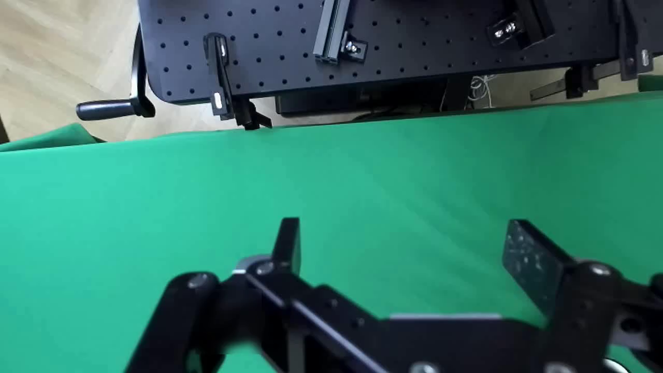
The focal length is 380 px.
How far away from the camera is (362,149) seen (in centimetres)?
49.8

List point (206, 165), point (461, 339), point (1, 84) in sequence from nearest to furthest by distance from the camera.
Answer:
point (461, 339) → point (206, 165) → point (1, 84)

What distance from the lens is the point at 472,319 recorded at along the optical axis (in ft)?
0.317

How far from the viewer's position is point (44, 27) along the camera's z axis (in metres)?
1.317

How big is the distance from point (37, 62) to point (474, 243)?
156.0 centimetres

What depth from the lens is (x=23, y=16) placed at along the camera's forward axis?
1315 millimetres

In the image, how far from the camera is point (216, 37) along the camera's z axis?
47.8 cm

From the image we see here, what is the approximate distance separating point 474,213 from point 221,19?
1.347 feet

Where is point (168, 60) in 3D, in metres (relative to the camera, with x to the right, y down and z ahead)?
(-0.215, -0.166, 0.493)

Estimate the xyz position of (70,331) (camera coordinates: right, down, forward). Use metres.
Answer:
(-0.372, 0.203, 0.538)

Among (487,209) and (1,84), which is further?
(1,84)

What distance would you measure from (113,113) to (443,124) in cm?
44.7

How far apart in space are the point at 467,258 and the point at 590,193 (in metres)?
0.176

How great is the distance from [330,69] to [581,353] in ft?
1.496

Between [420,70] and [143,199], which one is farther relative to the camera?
[143,199]

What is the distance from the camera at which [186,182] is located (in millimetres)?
515

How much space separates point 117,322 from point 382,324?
0.569 metres

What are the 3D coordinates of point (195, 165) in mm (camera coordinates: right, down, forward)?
(-187, -32, 513)

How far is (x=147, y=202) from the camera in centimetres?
51.9

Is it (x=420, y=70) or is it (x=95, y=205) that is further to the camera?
(x=95, y=205)

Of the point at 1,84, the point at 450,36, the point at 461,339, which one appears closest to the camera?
the point at 461,339

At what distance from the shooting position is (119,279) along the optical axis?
1.732 feet

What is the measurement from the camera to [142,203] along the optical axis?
1.704 feet
